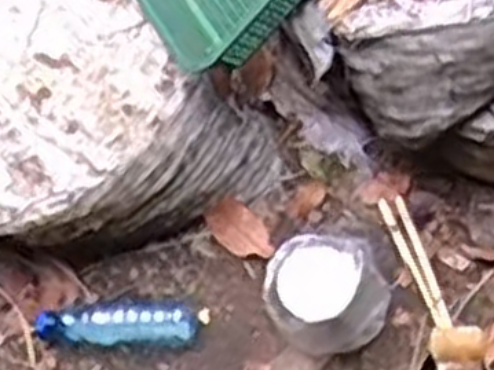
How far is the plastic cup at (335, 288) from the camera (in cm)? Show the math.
Endpoints: (262, 295), (392, 295)
Actual span: about 17.6 cm
Apparent span = 392 - 262 = 130 px
Focal length: about 1080 px
Distance = focal length * actual span / apparent span = 1080 * 17.6 / 130 = 146.2 cm
